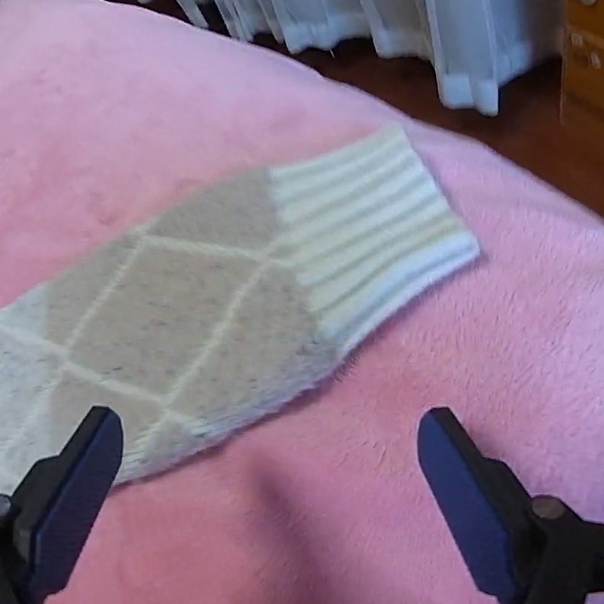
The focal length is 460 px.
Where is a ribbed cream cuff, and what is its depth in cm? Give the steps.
Position in the image: (366, 235)
Edges: (293, 271), (433, 178)
Apparent size = √((433 - 293)² + (271 - 178)²) = 168 px
True size ≈ 6.3 cm
Depth = focal length · true size / apparent size = 460 · 6.3 / 168 = 17.2 cm
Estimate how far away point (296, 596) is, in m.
0.123
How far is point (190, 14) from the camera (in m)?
1.253
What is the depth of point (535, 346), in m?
0.127
